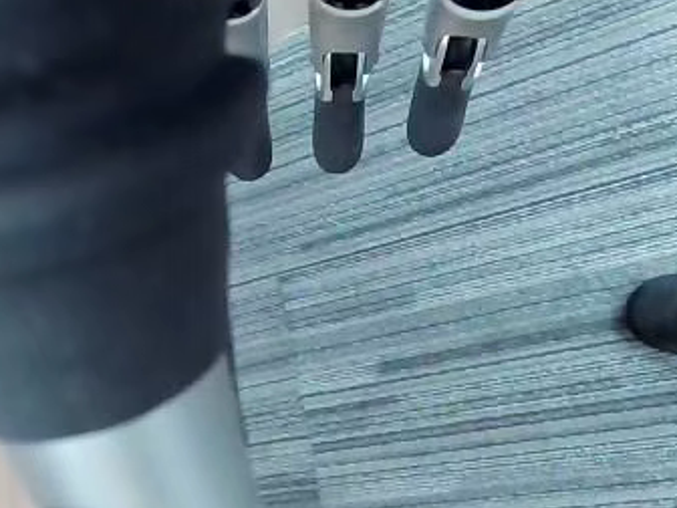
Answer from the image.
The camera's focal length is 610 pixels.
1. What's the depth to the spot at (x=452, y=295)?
61.8 centimeters.
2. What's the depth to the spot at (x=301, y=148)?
69.4 centimeters.
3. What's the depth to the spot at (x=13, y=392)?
4.9 centimeters.
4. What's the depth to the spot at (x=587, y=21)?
61.6 centimeters.
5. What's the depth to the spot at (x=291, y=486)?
64.5 centimeters.
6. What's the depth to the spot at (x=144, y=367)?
5.3 centimeters.
